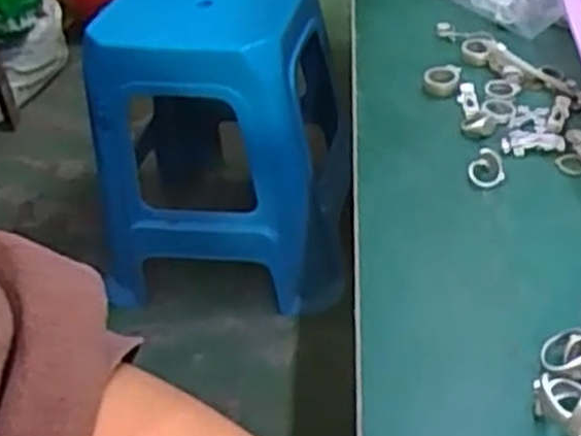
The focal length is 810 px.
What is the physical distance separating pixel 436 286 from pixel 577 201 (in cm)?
11.0

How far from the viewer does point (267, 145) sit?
1.260 metres

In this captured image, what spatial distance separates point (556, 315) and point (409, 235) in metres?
0.098

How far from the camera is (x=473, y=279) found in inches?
16.78

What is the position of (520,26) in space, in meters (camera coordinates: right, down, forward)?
(0.186, -0.156, 0.630)

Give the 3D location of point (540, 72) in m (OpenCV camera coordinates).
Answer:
(0.182, -0.106, 0.567)

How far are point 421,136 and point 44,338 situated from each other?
30.1 cm

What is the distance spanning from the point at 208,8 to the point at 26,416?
1055 millimetres

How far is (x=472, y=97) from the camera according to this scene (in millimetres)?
550

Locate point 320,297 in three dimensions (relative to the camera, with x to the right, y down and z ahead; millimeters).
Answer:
(57, 133, 1417)

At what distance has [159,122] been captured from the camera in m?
1.658

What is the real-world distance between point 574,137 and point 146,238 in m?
0.968

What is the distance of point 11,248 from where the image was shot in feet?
1.054

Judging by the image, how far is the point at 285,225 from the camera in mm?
1326

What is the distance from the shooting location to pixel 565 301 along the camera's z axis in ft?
1.323

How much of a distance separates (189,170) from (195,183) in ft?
0.095

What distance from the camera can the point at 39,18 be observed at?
6.066ft

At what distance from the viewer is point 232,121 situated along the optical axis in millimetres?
1622
